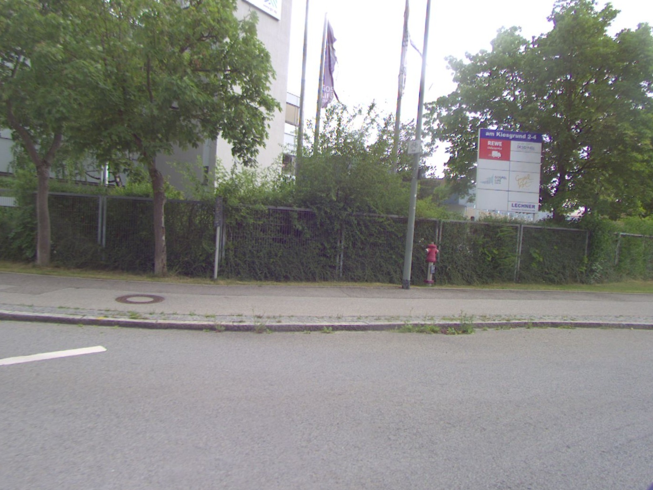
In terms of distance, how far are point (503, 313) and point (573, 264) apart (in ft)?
26.0

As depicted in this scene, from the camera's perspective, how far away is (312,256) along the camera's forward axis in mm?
11267

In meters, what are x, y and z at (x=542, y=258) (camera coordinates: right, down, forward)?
(6.44, 0.38, 14.56)

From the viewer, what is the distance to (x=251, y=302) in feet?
25.6

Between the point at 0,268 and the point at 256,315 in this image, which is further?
the point at 0,268

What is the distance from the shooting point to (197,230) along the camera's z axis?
36.5 ft

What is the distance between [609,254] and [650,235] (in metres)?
4.63

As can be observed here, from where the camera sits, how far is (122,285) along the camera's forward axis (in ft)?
28.1

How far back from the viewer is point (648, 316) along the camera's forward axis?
9494 mm

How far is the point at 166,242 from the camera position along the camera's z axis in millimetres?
9872

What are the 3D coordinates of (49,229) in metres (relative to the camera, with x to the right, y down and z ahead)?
(-6.61, -0.36, 10.80)

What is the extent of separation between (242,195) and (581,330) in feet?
23.6

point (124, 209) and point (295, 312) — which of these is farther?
point (124, 209)

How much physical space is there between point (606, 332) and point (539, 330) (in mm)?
1078

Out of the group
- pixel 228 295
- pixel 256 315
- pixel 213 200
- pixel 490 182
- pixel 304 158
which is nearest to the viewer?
pixel 256 315

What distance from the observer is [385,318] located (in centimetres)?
748

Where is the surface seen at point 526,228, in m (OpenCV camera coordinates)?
(5.84, -0.45, 14.26)

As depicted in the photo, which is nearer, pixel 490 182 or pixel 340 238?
pixel 340 238

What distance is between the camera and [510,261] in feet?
44.3

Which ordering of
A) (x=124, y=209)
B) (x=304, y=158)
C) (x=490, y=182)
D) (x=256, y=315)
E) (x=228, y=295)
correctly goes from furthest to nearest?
(x=490, y=182) → (x=304, y=158) → (x=124, y=209) → (x=228, y=295) → (x=256, y=315)

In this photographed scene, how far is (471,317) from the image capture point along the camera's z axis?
7.97 meters

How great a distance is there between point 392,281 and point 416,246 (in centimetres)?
127

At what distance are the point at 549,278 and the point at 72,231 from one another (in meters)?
13.4
